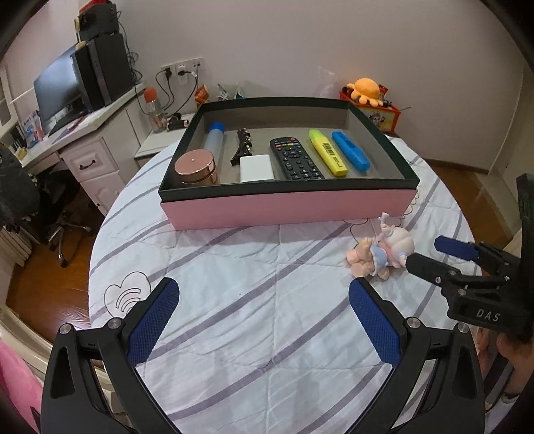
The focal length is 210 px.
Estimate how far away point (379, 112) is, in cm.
87.3
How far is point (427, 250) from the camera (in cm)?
18.3
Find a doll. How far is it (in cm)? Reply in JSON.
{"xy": [384, 254], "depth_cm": 16.7}
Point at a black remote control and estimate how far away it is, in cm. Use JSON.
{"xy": [295, 159], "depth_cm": 26.1}
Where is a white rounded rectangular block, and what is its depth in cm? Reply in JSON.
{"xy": [257, 169], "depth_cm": 23.8}
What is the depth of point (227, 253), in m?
0.198
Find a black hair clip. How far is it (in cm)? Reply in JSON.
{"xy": [242, 147], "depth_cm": 28.6}
